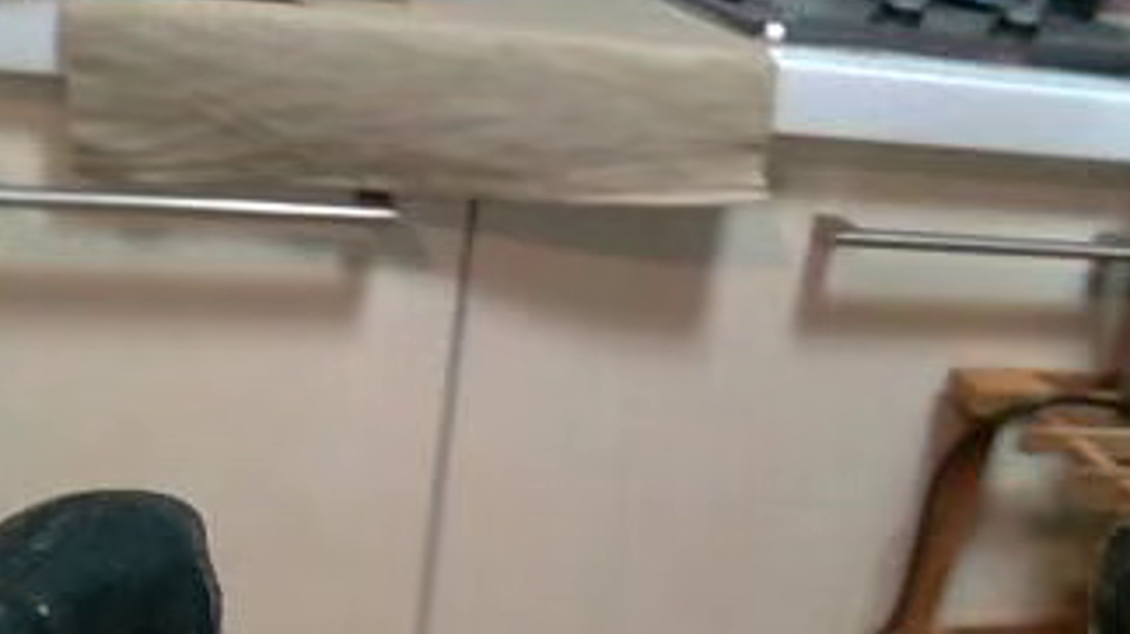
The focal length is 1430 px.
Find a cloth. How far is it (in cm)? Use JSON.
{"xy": [533, 75], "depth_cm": 66.0}
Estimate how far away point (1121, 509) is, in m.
0.718
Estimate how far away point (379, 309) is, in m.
0.718
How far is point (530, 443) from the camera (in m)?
0.778
